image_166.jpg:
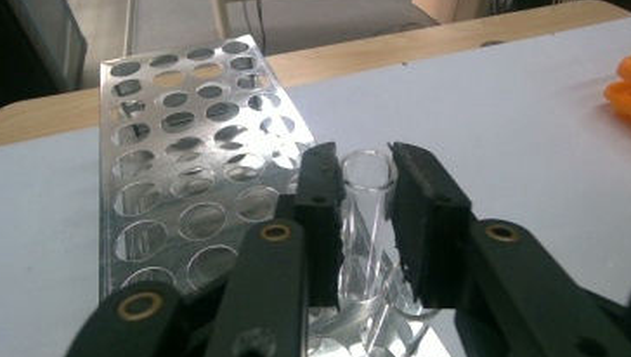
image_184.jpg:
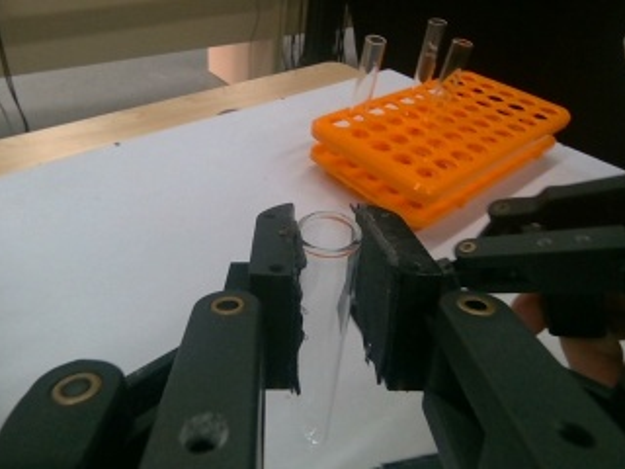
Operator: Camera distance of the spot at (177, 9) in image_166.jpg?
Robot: 86.8 inches
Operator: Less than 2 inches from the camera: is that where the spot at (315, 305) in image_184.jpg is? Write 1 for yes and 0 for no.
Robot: 0
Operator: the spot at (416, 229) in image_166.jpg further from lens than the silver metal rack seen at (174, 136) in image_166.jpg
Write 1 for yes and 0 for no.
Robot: 0
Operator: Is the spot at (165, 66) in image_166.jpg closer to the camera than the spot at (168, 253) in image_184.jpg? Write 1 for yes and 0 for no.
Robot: 1
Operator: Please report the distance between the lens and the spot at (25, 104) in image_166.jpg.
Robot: 15.0 inches
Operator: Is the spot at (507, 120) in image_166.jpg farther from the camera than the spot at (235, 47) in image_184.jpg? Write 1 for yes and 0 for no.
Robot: 0
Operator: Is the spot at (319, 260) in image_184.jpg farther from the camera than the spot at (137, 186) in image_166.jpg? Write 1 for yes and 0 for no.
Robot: 0
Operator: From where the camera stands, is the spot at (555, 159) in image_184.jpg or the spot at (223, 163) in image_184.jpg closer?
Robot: the spot at (223, 163) in image_184.jpg
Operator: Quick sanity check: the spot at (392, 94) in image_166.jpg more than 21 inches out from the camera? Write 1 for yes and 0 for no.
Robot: 0
